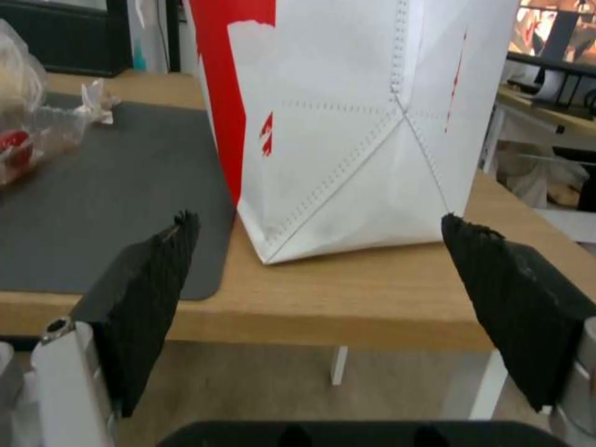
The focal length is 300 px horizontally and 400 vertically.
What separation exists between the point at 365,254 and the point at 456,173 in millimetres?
95

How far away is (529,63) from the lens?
1.079 meters

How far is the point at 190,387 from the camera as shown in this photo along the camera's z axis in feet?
3.358

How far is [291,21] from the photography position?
197 millimetres

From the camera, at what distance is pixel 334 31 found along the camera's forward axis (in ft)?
0.664

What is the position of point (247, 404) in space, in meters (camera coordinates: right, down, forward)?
(-0.169, 0.456, 1.007)

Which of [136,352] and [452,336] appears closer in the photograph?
[136,352]

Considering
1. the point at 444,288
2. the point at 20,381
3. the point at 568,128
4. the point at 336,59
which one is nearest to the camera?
the point at 20,381

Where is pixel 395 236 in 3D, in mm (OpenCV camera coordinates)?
(85, 9, 263)

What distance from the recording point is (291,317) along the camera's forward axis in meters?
0.207

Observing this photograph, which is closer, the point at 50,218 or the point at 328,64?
the point at 328,64

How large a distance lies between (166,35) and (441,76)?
141.7cm

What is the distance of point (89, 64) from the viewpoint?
63.5 centimetres

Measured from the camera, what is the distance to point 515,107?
3.698ft

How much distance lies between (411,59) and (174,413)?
1022 mm

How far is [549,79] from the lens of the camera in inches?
42.45

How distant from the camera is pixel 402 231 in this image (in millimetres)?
263

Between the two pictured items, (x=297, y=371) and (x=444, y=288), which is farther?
(x=297, y=371)

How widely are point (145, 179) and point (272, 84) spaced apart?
207mm

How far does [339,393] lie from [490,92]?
0.996 meters

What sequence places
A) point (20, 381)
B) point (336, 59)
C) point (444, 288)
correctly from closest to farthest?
point (20, 381), point (336, 59), point (444, 288)

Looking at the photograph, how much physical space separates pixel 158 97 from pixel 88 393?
61.8 cm

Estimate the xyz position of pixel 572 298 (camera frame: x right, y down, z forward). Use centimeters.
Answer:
(7.2, 1.5, 7.8)
